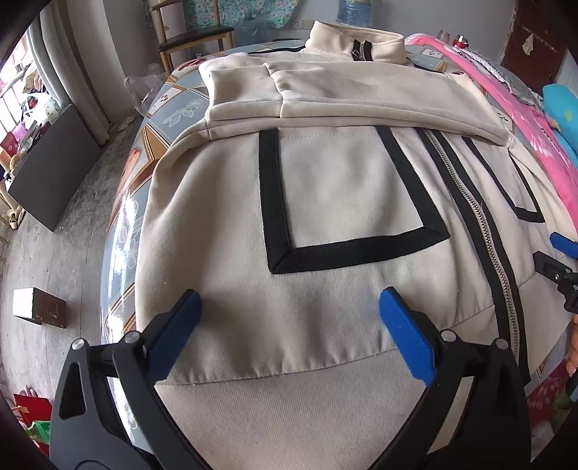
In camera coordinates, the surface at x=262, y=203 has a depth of 140 mm.
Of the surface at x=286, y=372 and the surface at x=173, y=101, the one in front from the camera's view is the surface at x=286, y=372.
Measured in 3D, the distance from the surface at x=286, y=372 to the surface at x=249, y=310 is 37 mm.
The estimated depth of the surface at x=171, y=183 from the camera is 147 mm.
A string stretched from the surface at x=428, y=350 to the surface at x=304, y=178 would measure 127 mm.
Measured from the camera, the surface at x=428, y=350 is 58 mm away.
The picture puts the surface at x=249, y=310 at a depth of 107 mm.
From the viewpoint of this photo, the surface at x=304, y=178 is 151 mm away.
